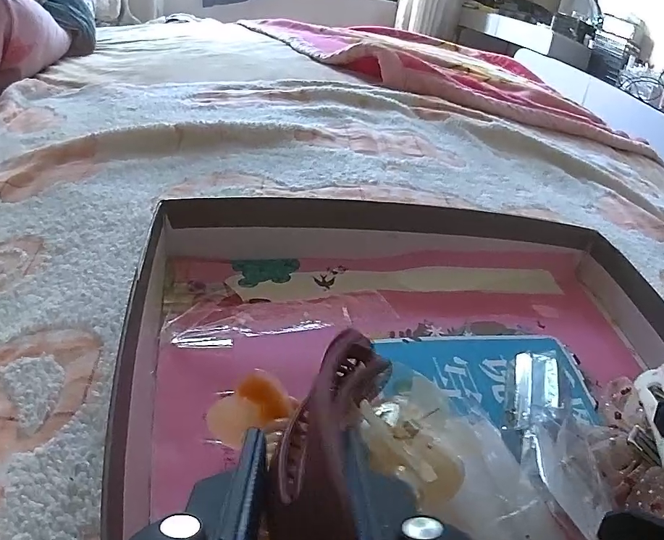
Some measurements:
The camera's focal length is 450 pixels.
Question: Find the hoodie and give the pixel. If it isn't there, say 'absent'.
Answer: absent

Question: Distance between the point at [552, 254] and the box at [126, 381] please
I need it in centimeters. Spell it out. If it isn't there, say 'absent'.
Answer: twenty-nine centimetres

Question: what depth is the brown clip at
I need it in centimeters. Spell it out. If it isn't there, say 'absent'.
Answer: eight centimetres

